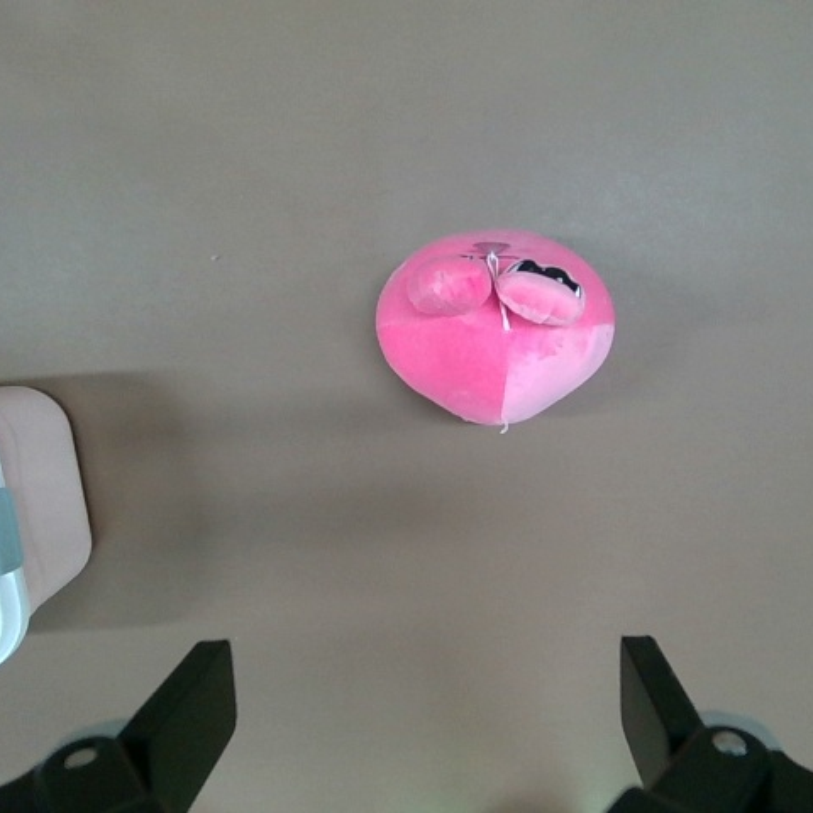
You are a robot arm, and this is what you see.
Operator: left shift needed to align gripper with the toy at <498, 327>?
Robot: No
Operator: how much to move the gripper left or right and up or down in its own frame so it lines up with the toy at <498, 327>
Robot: Right: 3 centimeters, up: 8 centimeters
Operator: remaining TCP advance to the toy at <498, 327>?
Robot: 28 centimeters
